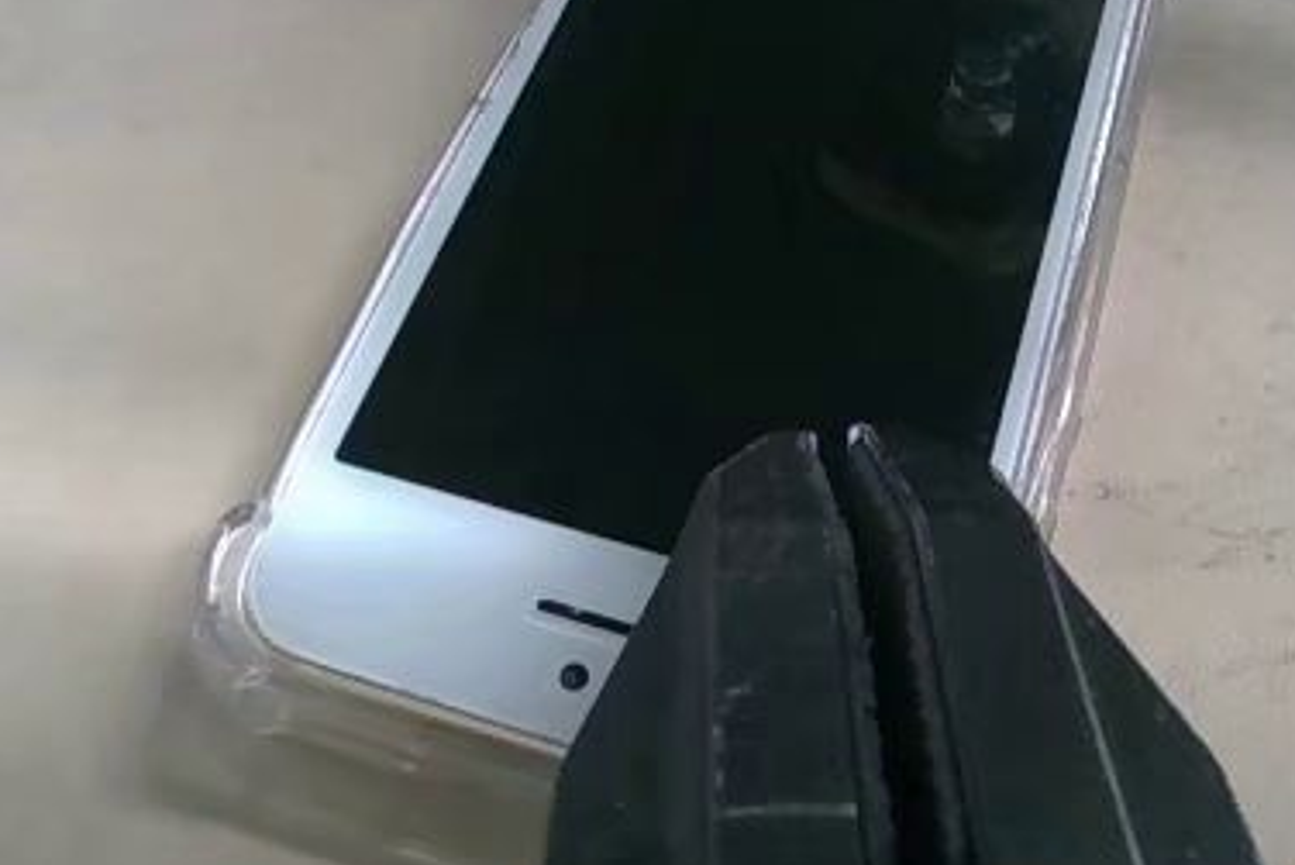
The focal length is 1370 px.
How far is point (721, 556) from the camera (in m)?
0.078
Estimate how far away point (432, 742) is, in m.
0.100
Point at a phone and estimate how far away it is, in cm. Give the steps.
Location: (776, 174)
Edge pixels: (484, 92), (1069, 392)
Apparent span = √((1069 − 484)² + (392 − 92)²) = 657 px
Actual span ≈ 6.3 cm
Depth = focal length × actual span ÷ apparent span = 1370 × 6.3 ÷ 657 = 13.1 cm
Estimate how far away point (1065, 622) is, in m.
0.071
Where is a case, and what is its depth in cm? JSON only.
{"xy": [442, 794], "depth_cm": 10.1}
